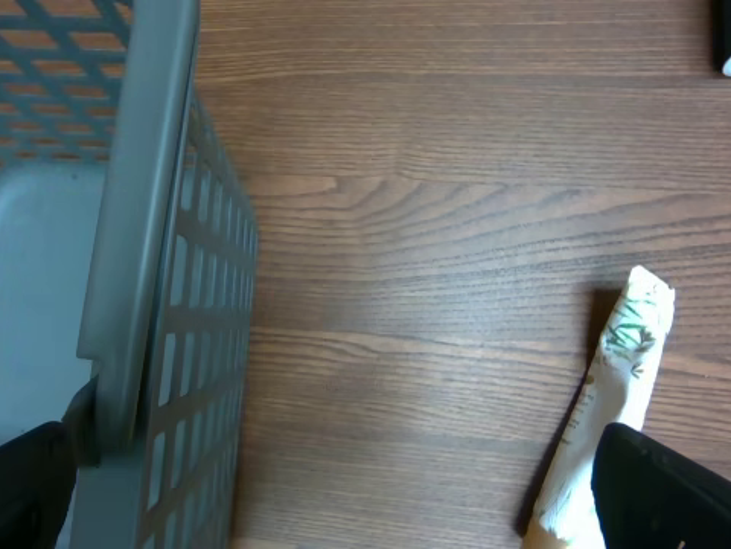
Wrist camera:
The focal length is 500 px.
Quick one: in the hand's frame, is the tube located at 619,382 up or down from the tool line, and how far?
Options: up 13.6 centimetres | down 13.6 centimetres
down 13.6 centimetres
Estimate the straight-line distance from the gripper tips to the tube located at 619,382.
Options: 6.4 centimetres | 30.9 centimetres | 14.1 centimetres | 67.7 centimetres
30.9 centimetres
